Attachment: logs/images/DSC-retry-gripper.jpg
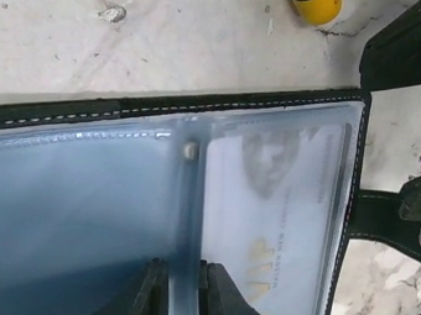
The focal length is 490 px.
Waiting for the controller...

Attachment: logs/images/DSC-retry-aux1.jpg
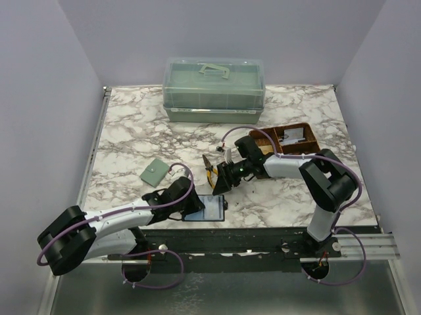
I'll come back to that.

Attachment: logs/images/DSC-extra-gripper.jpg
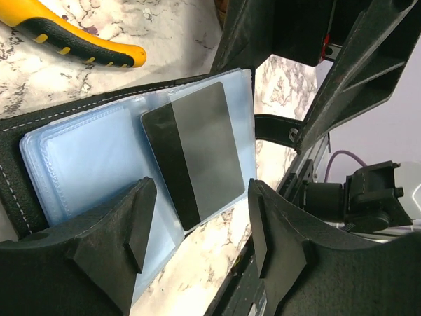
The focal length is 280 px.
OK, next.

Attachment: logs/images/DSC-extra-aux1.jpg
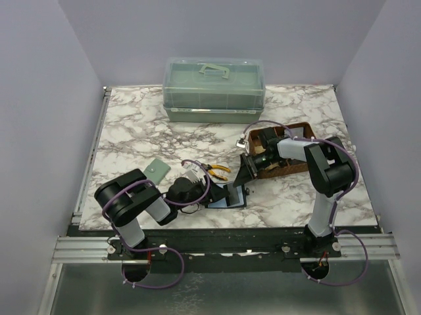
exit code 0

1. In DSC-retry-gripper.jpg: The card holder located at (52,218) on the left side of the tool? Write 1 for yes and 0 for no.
1
